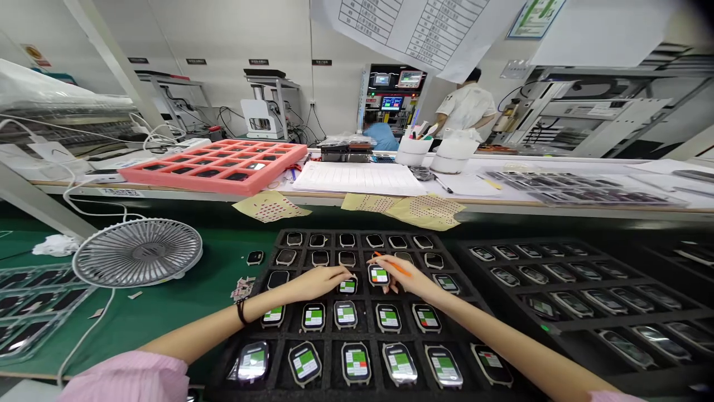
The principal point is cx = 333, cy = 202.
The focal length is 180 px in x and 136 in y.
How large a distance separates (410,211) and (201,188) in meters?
0.457

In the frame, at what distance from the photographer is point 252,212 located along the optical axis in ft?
1.473

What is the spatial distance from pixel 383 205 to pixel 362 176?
0.385 feet

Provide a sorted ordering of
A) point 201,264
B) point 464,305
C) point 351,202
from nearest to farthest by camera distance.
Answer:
point 464,305 < point 351,202 < point 201,264

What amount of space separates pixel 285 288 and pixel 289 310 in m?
0.073

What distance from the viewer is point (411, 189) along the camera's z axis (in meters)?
0.402

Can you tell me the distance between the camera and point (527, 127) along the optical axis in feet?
3.639

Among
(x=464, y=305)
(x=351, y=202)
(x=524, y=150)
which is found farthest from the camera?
(x=524, y=150)

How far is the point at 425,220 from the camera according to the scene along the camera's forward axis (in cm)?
43.7

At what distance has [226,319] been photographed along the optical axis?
0.245 meters

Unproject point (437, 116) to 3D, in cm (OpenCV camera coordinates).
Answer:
(111.5, -122.7, 191.4)

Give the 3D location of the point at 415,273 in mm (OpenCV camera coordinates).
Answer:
(137, 160, 302)

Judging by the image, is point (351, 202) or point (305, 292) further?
point (351, 202)

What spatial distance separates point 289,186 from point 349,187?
0.136 m

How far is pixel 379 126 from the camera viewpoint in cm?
207.5

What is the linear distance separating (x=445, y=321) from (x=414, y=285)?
0.117m

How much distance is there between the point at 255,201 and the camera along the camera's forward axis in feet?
1.374

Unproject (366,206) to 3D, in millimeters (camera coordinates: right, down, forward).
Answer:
(74, 11, 403)

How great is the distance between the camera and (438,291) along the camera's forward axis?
10.93 inches

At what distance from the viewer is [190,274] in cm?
43.6

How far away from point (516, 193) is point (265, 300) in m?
0.578
